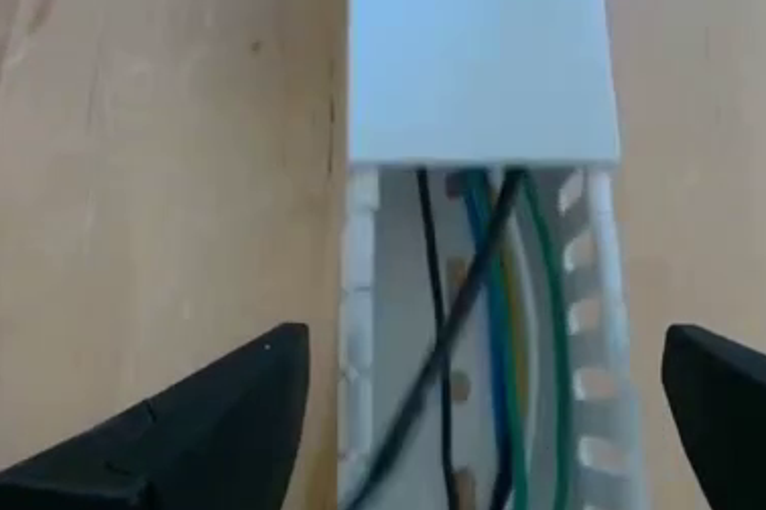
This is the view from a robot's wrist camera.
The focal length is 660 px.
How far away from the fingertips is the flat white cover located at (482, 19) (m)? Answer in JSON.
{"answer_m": 0.063}

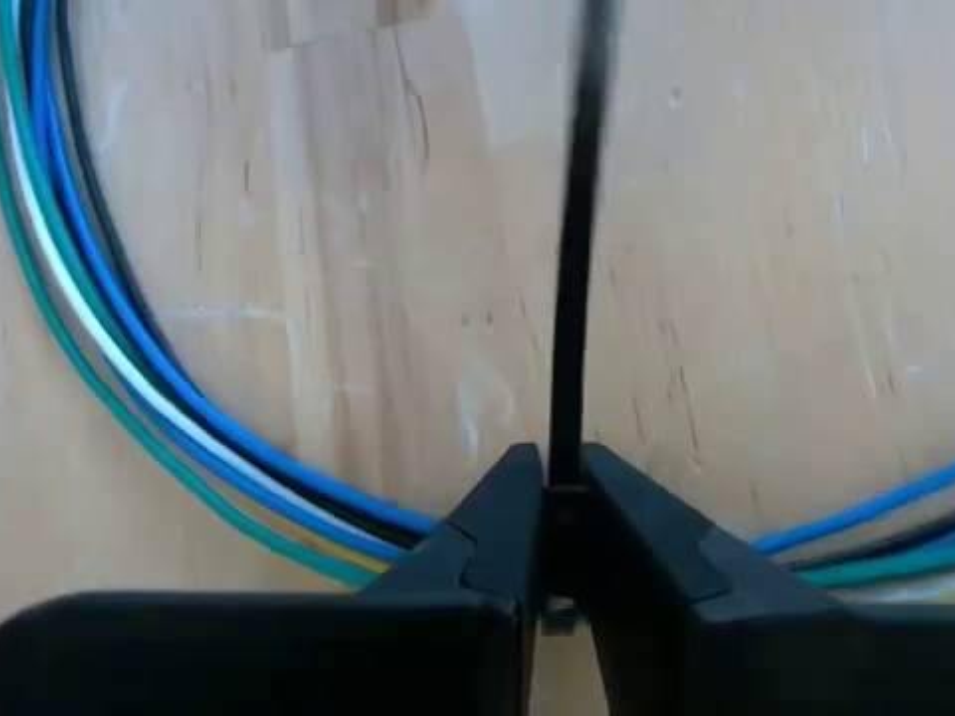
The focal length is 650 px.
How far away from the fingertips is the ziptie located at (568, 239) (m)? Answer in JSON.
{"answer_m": 0.042}

